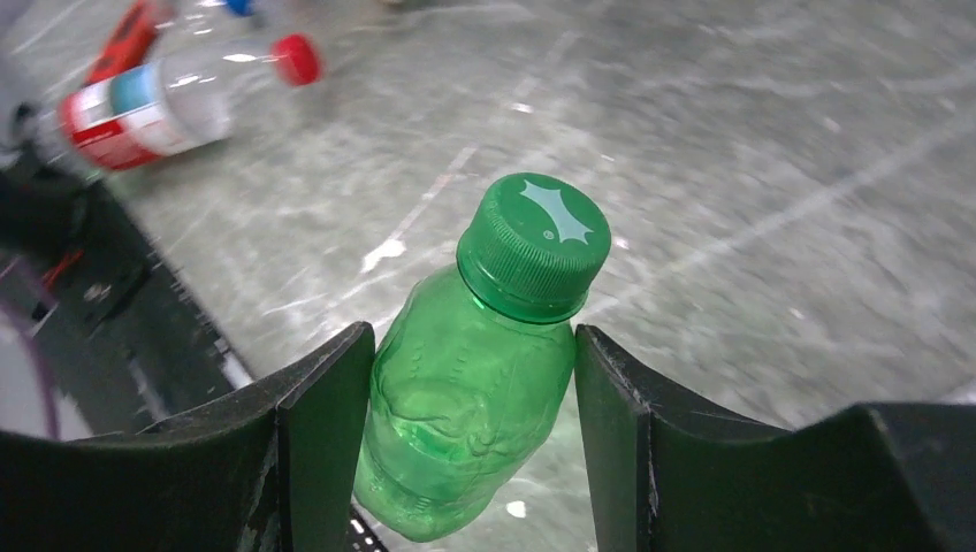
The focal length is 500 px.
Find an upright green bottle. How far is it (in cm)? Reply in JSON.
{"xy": [472, 397], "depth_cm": 12.0}
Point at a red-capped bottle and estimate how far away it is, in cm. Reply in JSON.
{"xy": [150, 104], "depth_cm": 34.0}
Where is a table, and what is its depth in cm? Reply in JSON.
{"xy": [748, 173], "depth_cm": 28.0}
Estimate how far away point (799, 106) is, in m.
0.28
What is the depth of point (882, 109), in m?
0.27
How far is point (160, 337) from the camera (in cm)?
36.4
